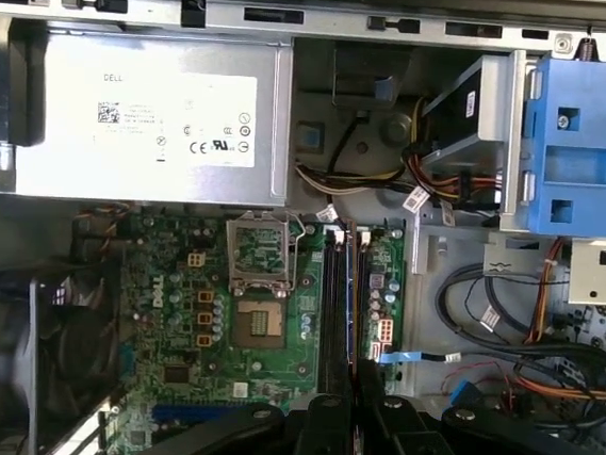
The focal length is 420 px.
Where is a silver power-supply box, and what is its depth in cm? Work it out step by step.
Position in the image: (153, 119)
Edges: (45, 113), (289, 124)
Size in pixels = √((289 − 45)² + (124 − 113)²) = 244 px
True size ≈ 11.5 cm
Depth = focal length × true size / size in pixels = 420 × 11.5 / 244 = 19.8 cm
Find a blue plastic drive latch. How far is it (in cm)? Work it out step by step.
Position in the image: (574, 125)
Edges: (567, 236), (579, 61)
Size in pixels = √((579 − 567)² + (236 − 61)²) = 175 px
True size ≈ 8.1 cm
Depth = focal length × true size / size in pixels = 420 × 8.1 / 175 = 19.4 cm
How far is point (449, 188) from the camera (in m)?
0.327
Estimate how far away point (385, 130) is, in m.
0.354
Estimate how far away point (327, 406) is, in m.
0.113
